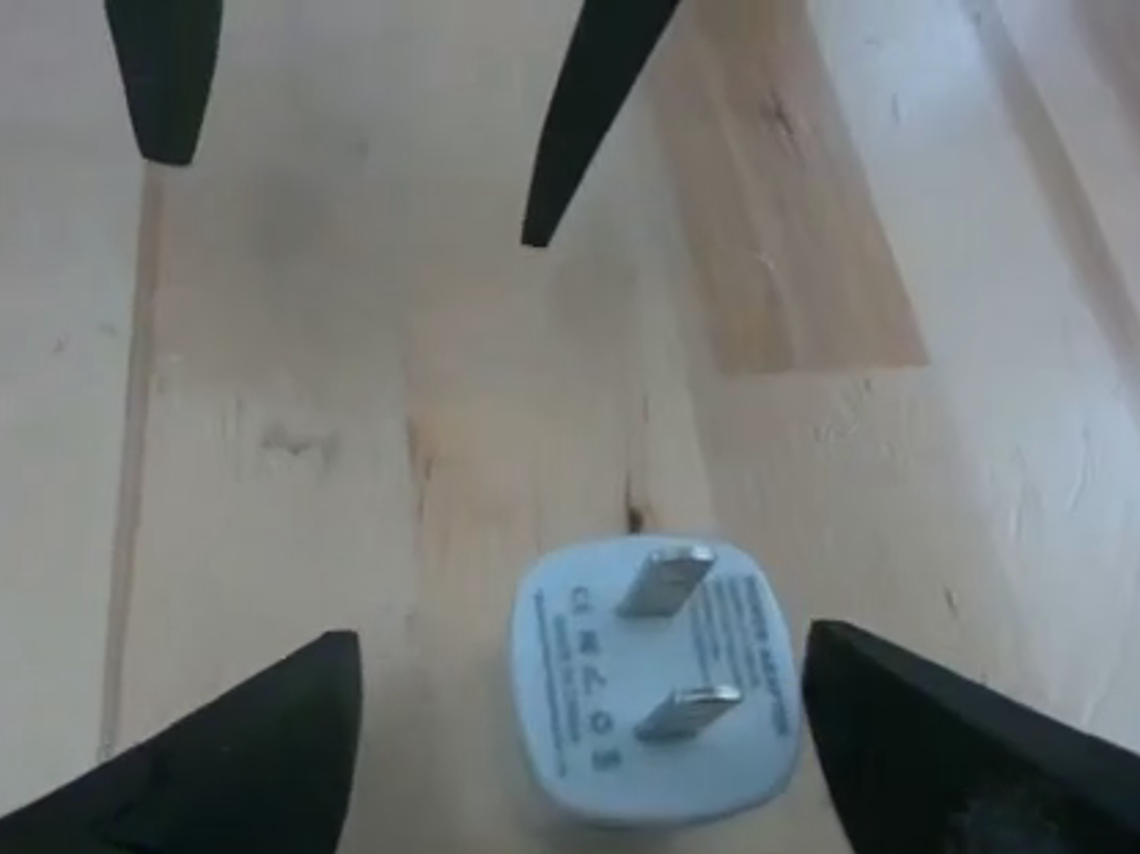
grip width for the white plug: 2.9 centimeters
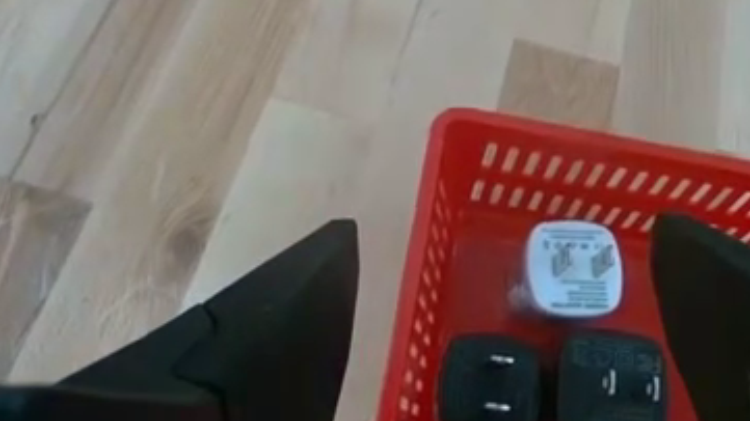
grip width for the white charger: 3.1 centimeters
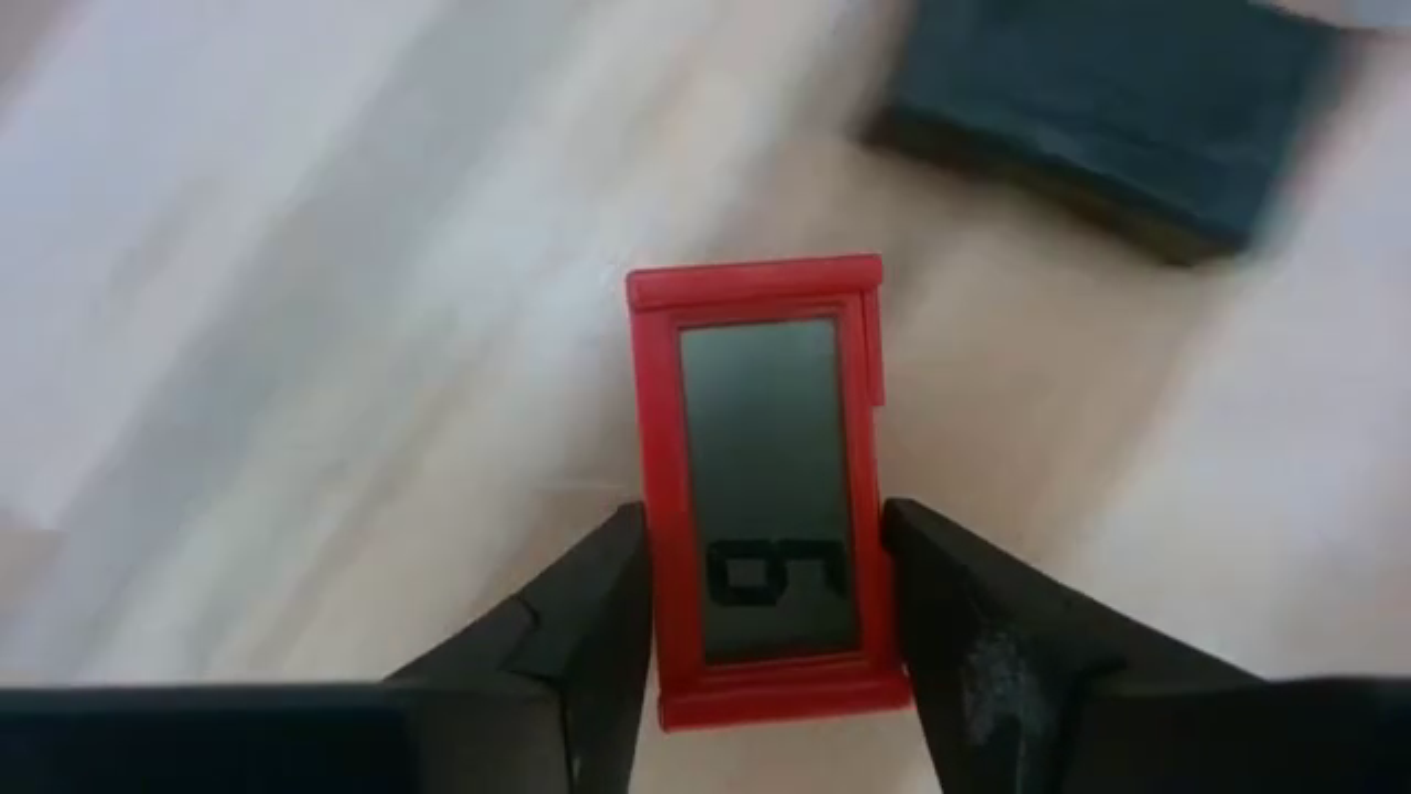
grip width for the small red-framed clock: 3.2 centimeters
